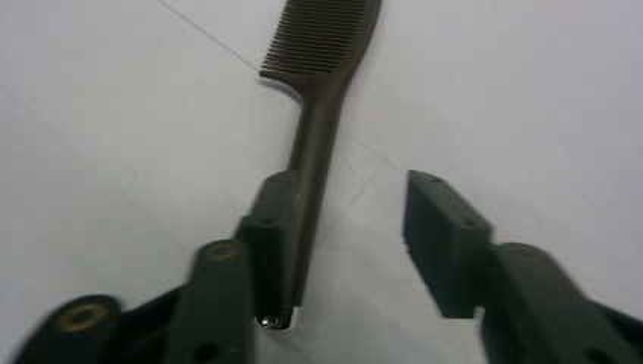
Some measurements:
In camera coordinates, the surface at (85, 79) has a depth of 17.6 centimeters.
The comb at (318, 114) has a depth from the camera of 15.3 centimeters.
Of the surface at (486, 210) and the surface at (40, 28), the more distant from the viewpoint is the surface at (40, 28).
